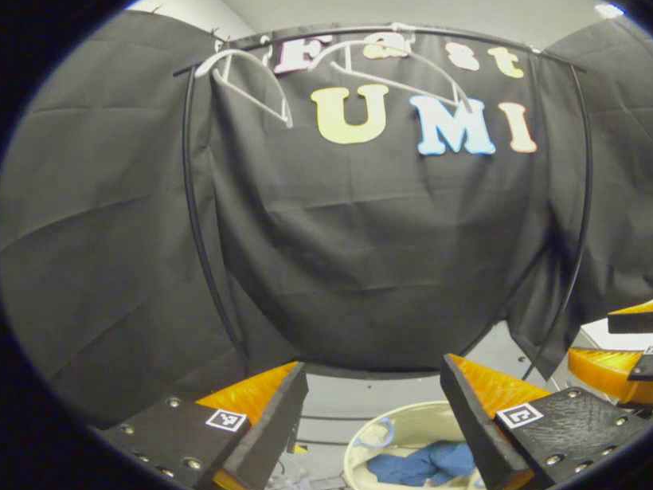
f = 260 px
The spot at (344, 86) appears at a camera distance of 35.7 inches.
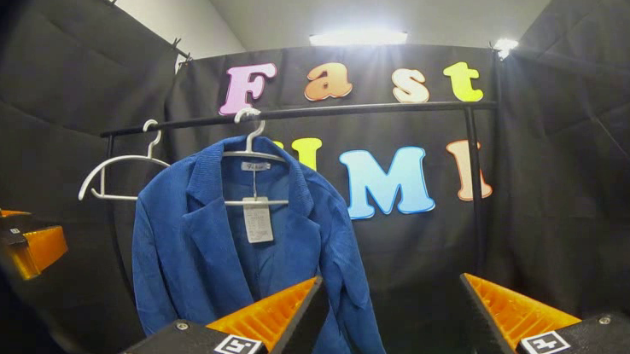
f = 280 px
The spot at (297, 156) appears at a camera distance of 45.1 inches.
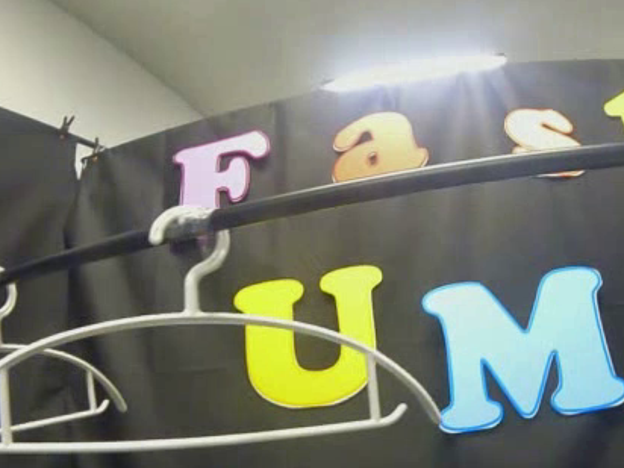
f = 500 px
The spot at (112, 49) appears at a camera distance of 100.0 inches.
